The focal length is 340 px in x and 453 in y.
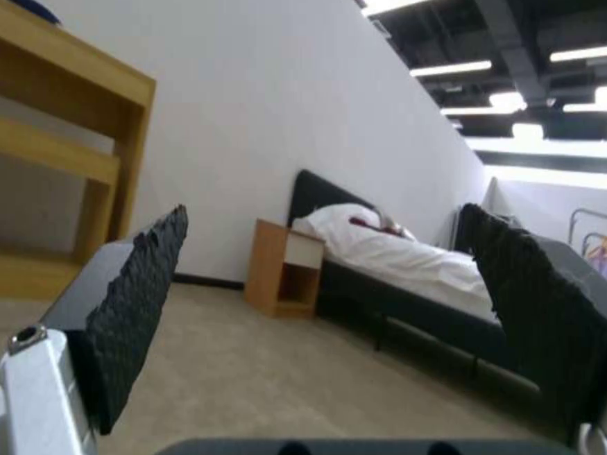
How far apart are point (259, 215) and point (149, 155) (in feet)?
2.913

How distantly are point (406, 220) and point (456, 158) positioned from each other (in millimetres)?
1439

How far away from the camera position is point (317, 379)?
56.61 inches

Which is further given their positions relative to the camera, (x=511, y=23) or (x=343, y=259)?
(x=511, y=23)

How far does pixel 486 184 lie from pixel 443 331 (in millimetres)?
4768

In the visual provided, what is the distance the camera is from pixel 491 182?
5.915m

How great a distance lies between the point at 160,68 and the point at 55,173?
28.31 inches

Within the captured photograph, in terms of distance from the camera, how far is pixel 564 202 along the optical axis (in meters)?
5.073

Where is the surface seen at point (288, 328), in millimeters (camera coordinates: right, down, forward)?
(-94, 452, 2037)

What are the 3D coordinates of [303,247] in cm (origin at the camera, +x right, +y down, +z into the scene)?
(-0.3, 9.8, 227.9)

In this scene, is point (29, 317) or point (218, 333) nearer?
point (29, 317)

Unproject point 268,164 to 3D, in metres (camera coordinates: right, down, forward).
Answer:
(-0.279, -0.372, 2.634)

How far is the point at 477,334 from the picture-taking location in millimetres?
1800

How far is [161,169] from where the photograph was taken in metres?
2.077

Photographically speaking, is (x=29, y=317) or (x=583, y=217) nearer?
(x=29, y=317)

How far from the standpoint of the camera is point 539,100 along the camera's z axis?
638.4 centimetres

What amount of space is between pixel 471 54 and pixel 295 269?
17.910ft

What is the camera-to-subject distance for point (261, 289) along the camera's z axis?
2.235 m

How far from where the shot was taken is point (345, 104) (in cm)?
317.6

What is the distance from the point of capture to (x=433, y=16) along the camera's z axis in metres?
5.754

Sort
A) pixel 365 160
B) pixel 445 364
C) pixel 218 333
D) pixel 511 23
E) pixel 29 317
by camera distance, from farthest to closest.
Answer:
pixel 511 23 > pixel 365 160 > pixel 445 364 > pixel 218 333 > pixel 29 317

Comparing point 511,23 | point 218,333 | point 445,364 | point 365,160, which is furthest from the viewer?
point 511,23

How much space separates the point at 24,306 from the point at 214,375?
0.736 meters
